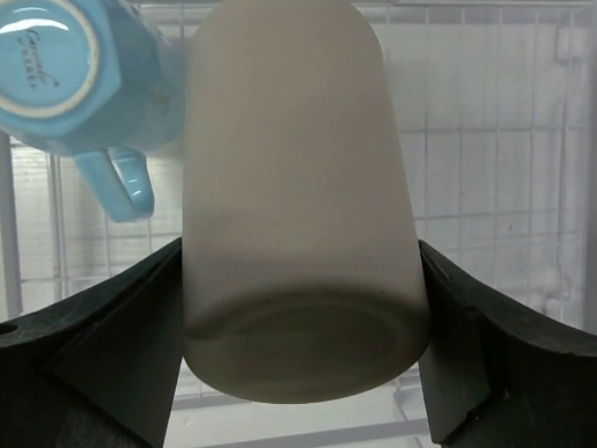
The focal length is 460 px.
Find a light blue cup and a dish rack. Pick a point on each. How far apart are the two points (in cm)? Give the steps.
Light blue cup: at (65, 67), depth ≈ 16.9 cm
Dish rack: at (540, 144), depth ≈ 36.6 cm
Difference in the image plane ≈ 27.6 cm
Depth difference = 36.6 - 16.9 = 19.7 cm
Total distance = √(difference in the image plane² + depth difference²) = √(27.6² + 19.7²) = 33.9 cm
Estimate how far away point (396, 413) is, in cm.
37.1
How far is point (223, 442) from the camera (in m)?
0.348
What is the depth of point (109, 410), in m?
0.089
